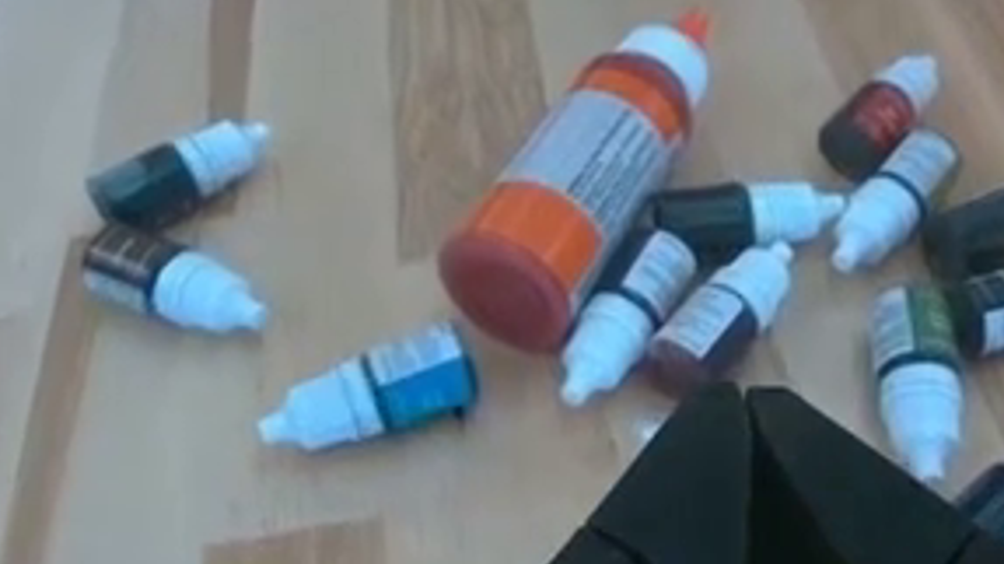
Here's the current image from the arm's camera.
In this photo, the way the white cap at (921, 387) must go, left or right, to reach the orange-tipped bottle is left.
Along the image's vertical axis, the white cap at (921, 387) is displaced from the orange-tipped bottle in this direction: down.
